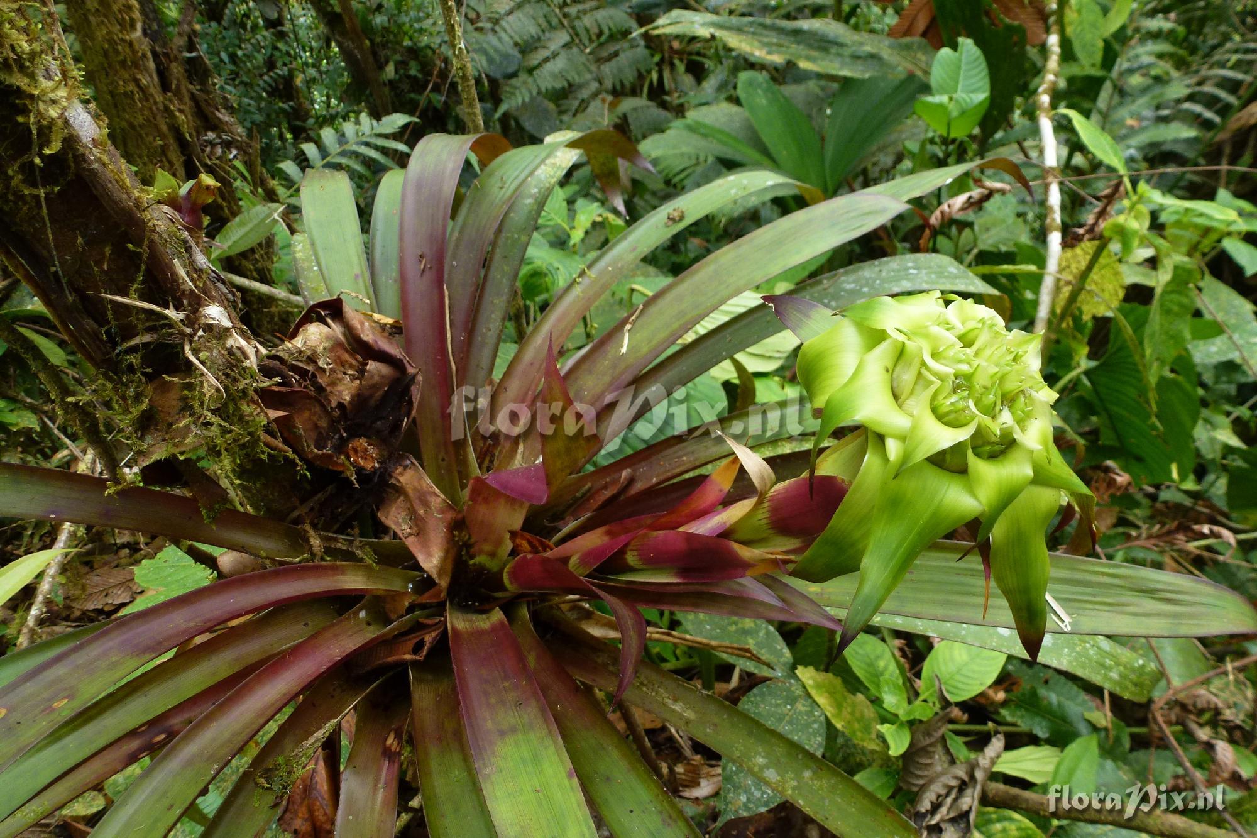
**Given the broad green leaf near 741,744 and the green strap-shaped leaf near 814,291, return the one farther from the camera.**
green strap-shaped leaf

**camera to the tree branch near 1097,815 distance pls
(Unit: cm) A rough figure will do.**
46

